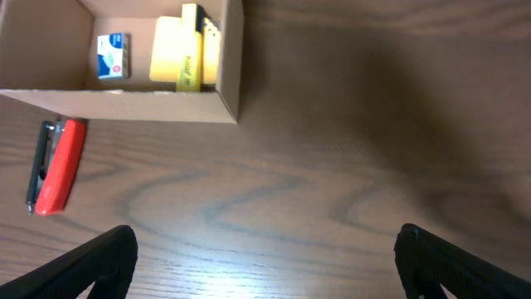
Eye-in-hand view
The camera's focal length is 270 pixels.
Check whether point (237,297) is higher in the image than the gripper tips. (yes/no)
No.
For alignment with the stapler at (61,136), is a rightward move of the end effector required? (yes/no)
No
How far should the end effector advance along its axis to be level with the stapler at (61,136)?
0.193 metres more.
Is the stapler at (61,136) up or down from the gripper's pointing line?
Shift down.
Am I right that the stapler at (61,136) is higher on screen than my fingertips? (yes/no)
Yes.
